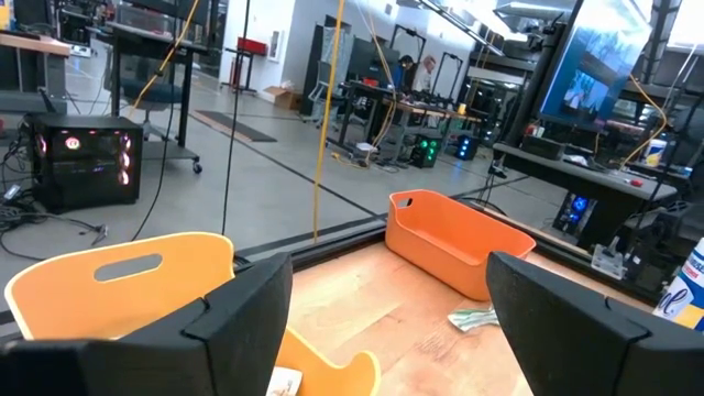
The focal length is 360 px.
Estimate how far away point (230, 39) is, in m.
4.473
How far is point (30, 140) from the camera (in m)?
1.733
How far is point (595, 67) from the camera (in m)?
1.088
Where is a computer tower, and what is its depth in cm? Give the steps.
Position in the image: (84, 146)
Edge pixels: (83, 116), (83, 207)
Size in pixels = 207 - 116 = 91 px
True size ~ 46.9 cm
Distance = focal length * true size / size in pixels = 360 * 46.9 / 91 = 185.5 cm
